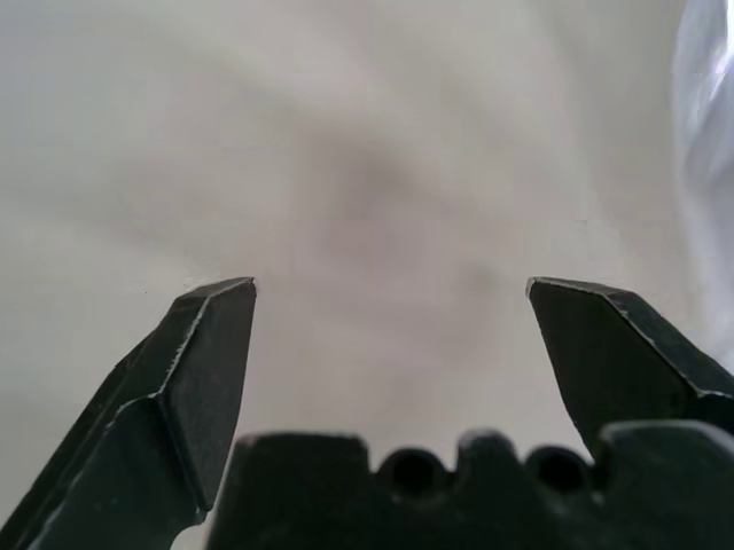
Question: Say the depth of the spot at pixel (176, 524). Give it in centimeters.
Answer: 6.6

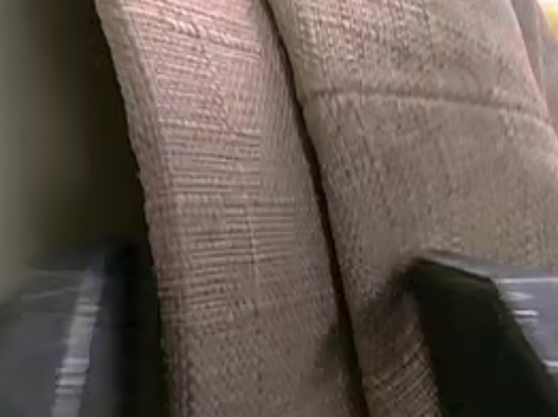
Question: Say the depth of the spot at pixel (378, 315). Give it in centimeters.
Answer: 11.3

